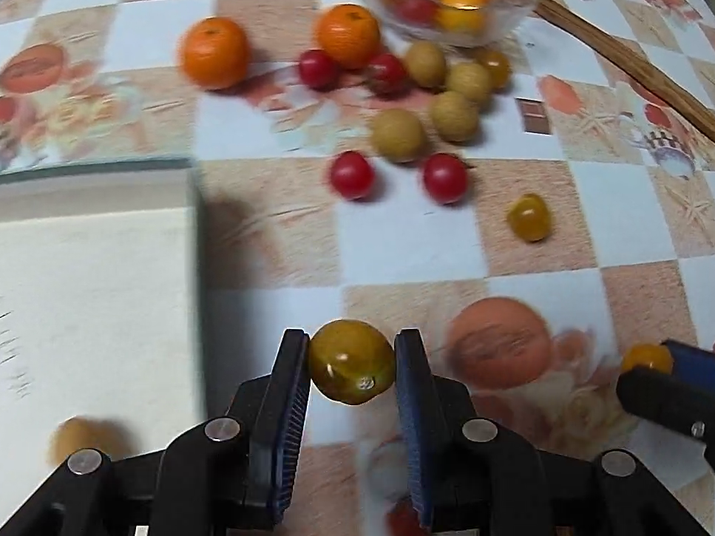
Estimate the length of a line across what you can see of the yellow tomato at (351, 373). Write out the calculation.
True size ≈ 2.3 cm
Edges: (351, 319), (351, 405)
Size in pixels = 405 − 319 = 86 px
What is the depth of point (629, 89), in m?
0.274
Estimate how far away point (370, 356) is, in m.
0.112
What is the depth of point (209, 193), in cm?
20.0
